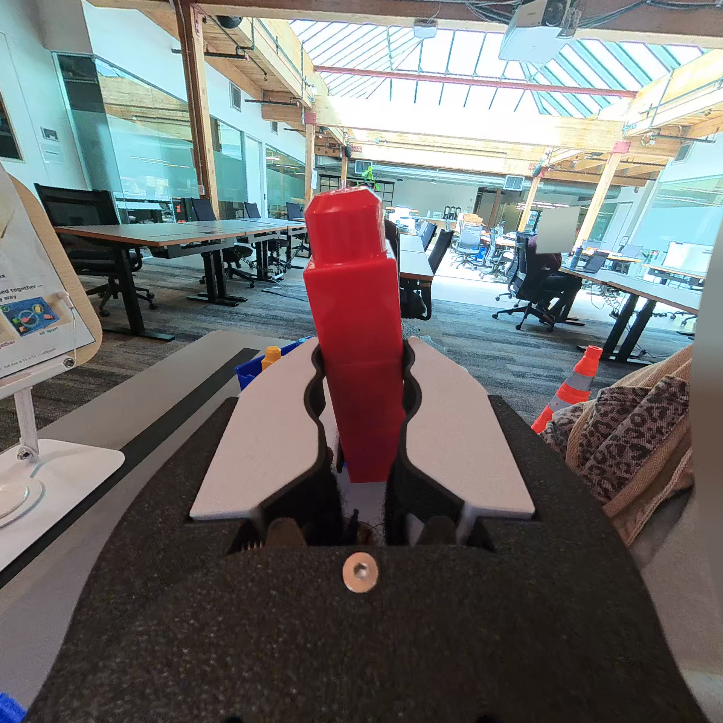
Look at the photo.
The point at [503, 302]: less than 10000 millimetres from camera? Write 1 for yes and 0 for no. 1
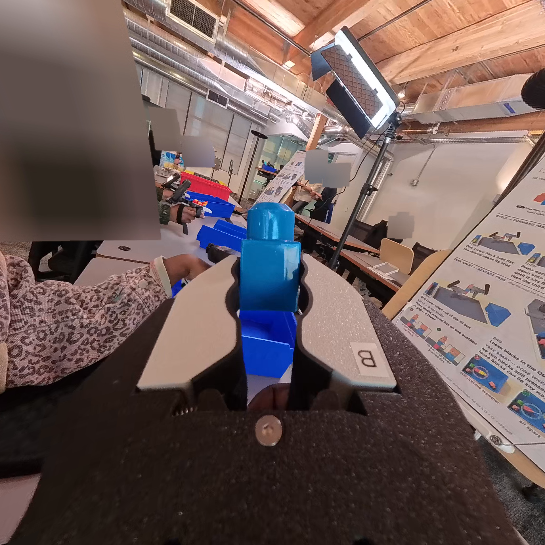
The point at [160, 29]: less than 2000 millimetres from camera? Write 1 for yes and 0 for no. 0
